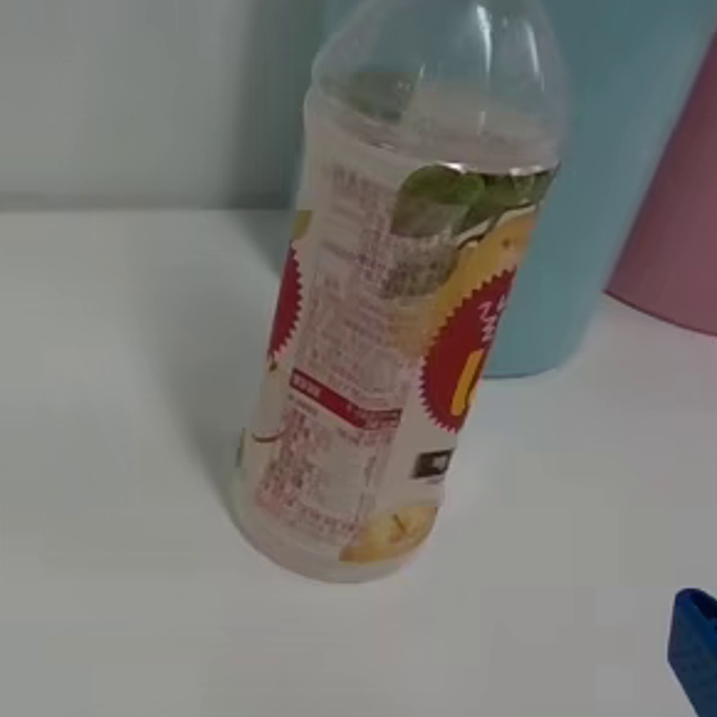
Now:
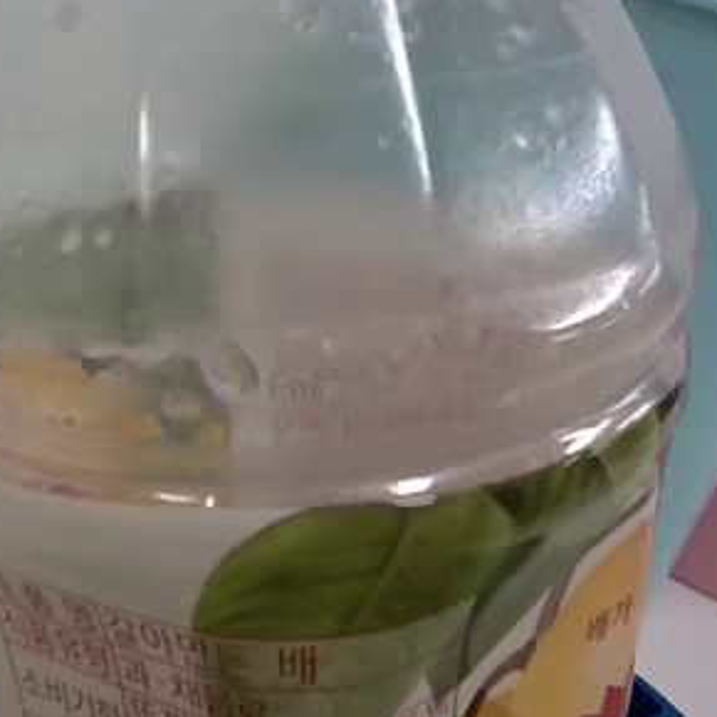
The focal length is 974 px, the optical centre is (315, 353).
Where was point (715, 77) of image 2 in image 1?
out of view
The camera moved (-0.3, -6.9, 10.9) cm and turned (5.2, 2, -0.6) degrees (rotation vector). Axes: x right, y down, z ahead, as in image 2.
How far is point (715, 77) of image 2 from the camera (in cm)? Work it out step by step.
Same point in image 1: out of view, so can't triangulate
Estimated depth: about 20.6 cm
